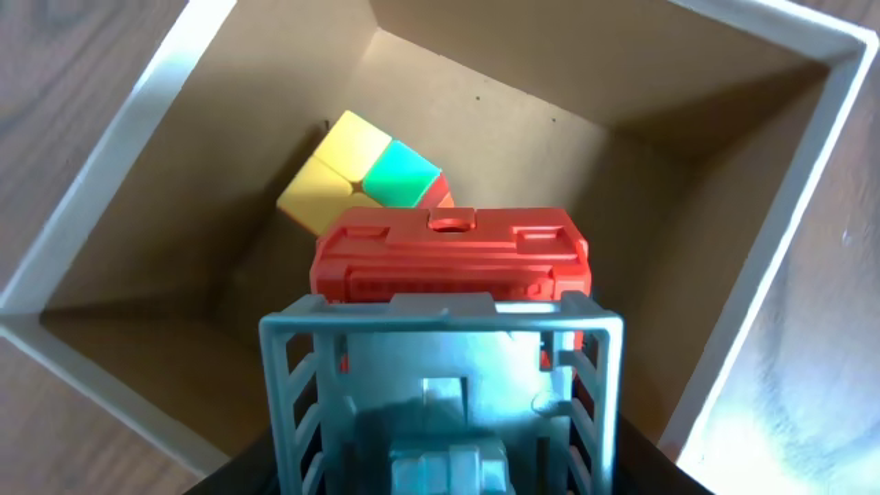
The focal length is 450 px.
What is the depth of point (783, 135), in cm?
13.7
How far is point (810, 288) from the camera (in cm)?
20.1
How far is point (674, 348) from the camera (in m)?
0.14
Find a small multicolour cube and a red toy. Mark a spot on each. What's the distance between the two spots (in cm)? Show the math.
Small multicolour cube: at (366, 173), depth ≈ 17.6 cm
Red toy: at (451, 255), depth ≈ 7.9 cm
Difference in the image plane ≈ 4.4 cm
Depth difference = 17.6 − 7.9 = 9.7 cm
Distance = √(difference in the image plane² + depth difference²) = √(4.4² + 9.7²) = 10.7 cm
